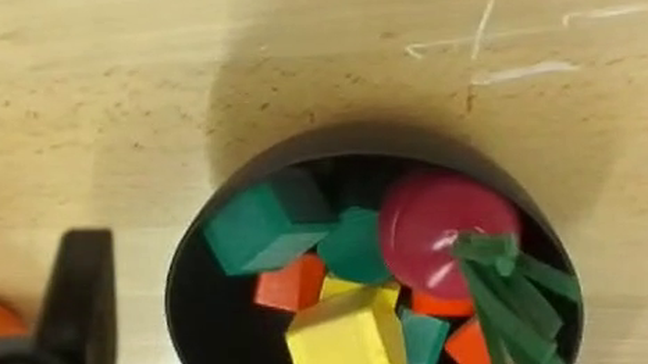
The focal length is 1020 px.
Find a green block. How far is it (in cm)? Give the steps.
Location: (267, 227)
Opposite edges: (215, 255), (322, 195)
Size in pixels = sqrt((322 - 215)^2 + (255 - 195)^2) = 123 px
Real size: about 5.1 cm
Depth = focal length * real size / size in pixels = 1020 * 5.1 / 123 = 42.3 cm
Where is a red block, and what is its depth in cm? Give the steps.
Location: (287, 289)
Opposite edges: (256, 303), (324, 272)
Size in pixels = sqrt((324 - 256)^2 + (303 - 272)^2) = 75 px
Real size: about 3.5 cm
Depth = focal length * real size / size in pixels = 1020 * 3.5 / 75 = 47.6 cm
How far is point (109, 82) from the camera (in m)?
0.449
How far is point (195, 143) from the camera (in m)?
0.461
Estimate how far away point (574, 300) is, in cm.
39.6
